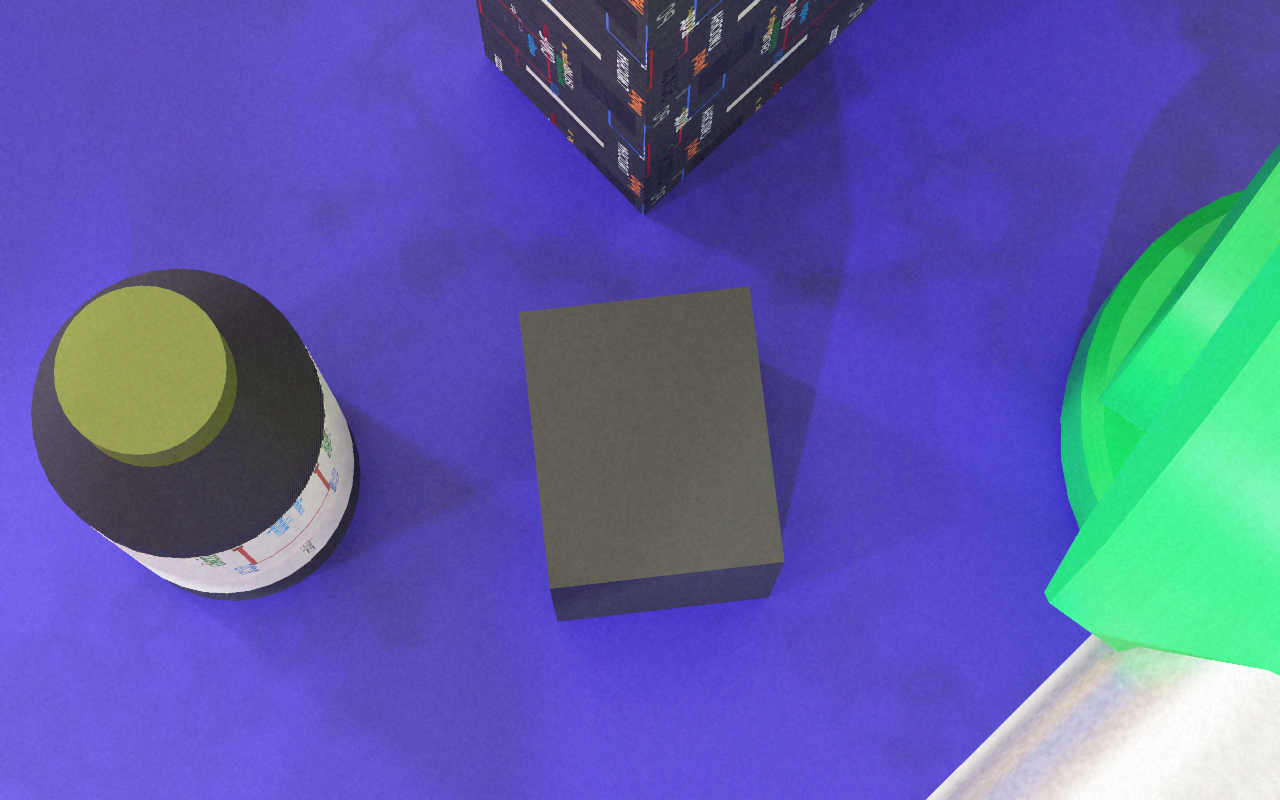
<question>What's farther from the viewpoint: the surface at (1014, 732) or the surface at (286, 492)? Tell me briefly.</question>
<answer>It would be the surface at (286, 492).</answer>
<question>Depth reading at the block near (652, 453), in m? Tell me briefly.</question>
<answer>Around 0.531 meters.</answer>
<question>I need to know: is the bottle near (196, 434) over 0.2 meters from the camera?</question>
<answer>Yes.</answer>
